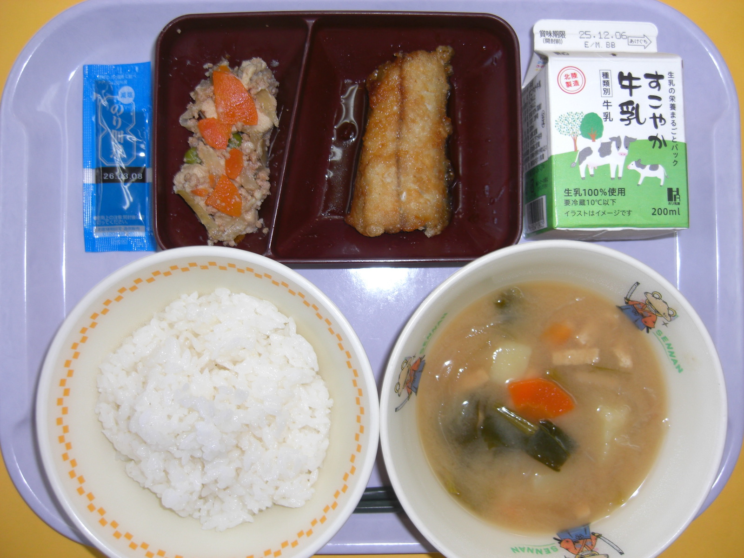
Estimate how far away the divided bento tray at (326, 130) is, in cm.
39.0
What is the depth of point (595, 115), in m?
0.348
